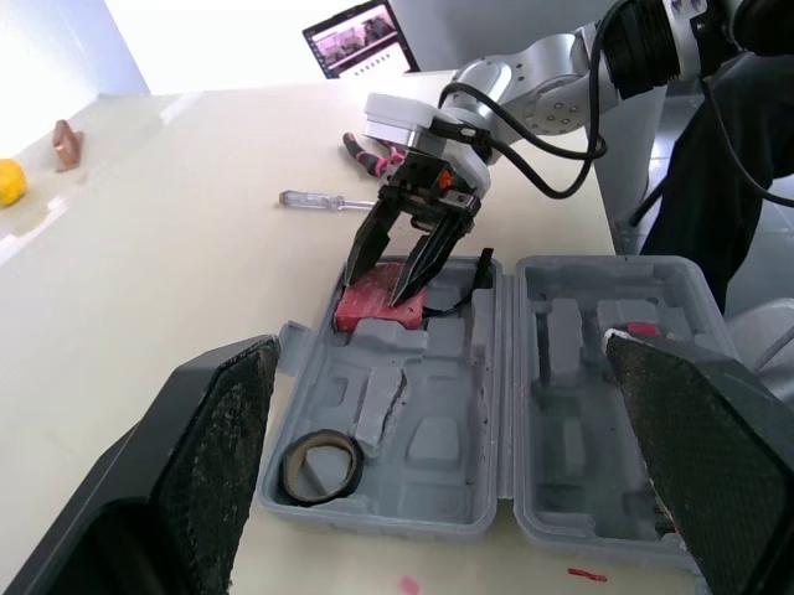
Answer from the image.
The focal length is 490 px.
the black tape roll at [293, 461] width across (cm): 4.6
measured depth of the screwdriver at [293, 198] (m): 0.491
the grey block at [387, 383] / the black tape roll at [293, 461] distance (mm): 69
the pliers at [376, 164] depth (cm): 50.8
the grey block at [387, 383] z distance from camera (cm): 29.4
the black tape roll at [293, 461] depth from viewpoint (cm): 26.6
